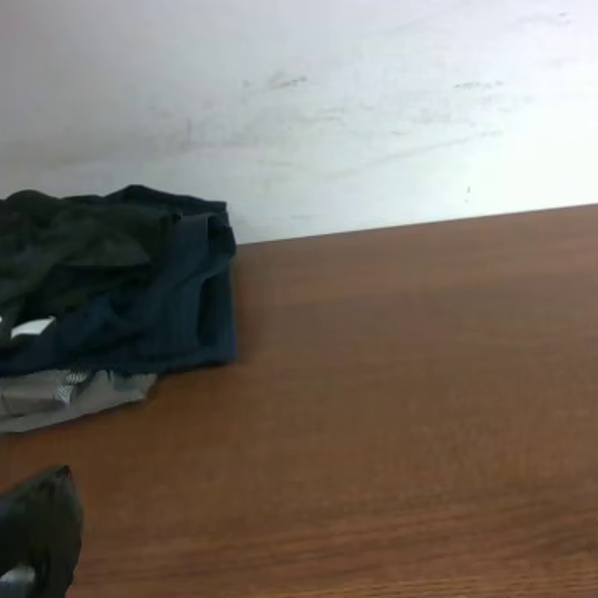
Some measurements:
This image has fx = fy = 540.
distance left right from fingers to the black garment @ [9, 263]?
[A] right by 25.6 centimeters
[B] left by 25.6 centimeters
B
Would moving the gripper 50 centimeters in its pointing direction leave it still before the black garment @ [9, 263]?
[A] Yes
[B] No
B
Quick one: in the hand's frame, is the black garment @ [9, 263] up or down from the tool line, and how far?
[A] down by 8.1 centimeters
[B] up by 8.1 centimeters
A
